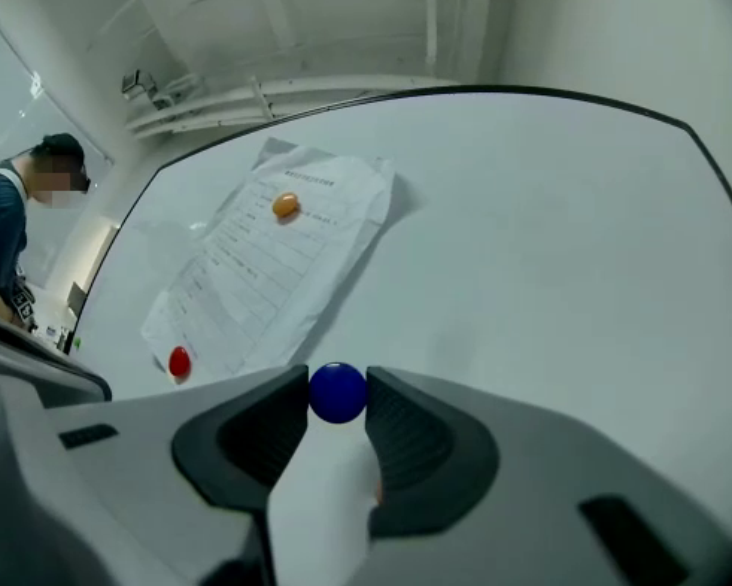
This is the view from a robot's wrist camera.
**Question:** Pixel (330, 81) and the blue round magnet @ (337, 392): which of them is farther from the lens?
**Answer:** I think pixel (330, 81).

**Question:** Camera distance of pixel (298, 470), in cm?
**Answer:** Depth: 12.7 centimeters.

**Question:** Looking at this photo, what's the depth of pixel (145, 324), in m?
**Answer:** Close to 0.187 meters.

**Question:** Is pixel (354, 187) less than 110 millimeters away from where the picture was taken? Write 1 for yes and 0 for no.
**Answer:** 0

